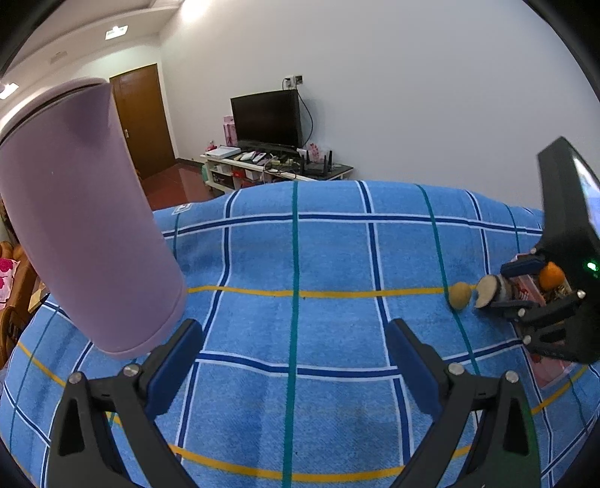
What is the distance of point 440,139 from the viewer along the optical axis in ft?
3.044

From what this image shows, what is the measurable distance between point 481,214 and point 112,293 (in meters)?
0.401

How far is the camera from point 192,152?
3076 millimetres

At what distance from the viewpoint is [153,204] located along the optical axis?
2.345 meters

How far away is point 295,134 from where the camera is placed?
1.450 meters

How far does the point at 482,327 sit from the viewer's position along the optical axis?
0.525 feet

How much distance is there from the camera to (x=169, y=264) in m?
0.203

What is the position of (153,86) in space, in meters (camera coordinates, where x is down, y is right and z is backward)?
(-2.937, -2.415, -2.569)

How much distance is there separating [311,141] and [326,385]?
1701 mm

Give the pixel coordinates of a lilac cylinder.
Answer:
[86, 217]

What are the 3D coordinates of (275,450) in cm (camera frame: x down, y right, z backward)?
(12.5, -1.2, -10.9)

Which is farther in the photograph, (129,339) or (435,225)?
(435,225)

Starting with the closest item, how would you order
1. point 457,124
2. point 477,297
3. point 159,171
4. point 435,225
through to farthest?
point 477,297 → point 435,225 → point 457,124 → point 159,171

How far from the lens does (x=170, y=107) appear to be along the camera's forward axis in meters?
2.889

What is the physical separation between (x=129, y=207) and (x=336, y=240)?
192mm

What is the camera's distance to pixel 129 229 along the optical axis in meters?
0.143

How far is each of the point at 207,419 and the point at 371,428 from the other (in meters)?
0.112

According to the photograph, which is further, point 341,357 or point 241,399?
point 341,357
